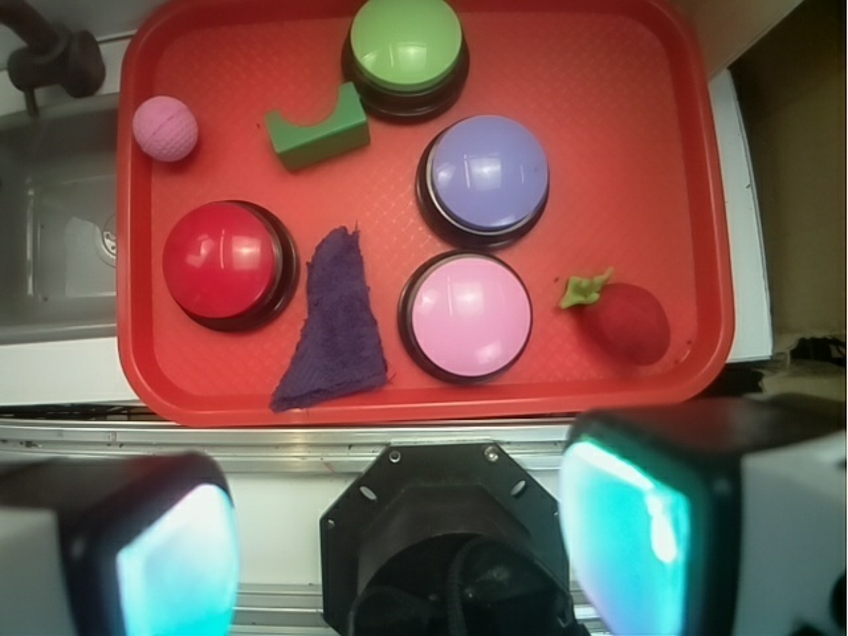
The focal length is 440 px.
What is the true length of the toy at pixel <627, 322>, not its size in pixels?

The overall length of the toy at pixel <627, 322> works out to 2.7 in.

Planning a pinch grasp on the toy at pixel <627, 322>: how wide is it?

The true width of the toy at pixel <627, 322> is 1.7 in.

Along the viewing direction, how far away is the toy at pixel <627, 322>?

The toy at pixel <627, 322> lies at roughly 10.2 in from the camera.

